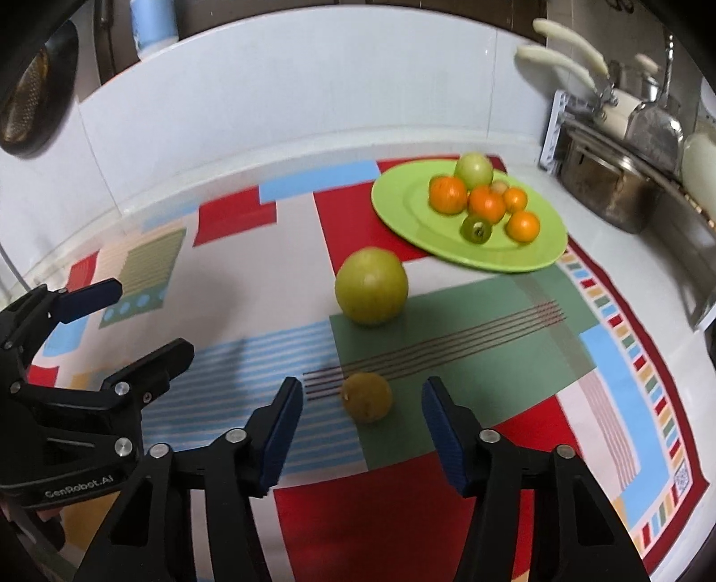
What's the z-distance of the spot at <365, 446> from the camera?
about 14.1 cm
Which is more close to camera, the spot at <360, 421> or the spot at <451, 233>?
the spot at <360, 421>
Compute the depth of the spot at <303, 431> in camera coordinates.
about 14.7 cm
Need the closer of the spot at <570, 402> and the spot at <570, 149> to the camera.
the spot at <570, 402>
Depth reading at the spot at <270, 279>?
about 22.7 cm
